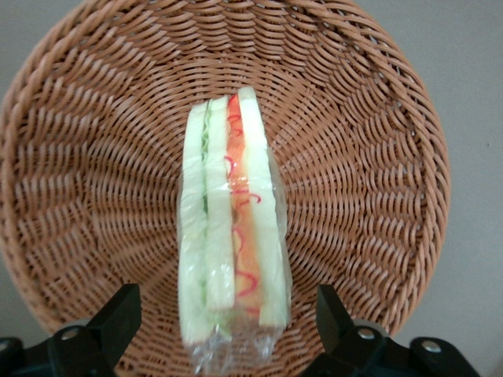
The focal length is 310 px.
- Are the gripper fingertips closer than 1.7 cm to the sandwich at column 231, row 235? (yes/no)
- no
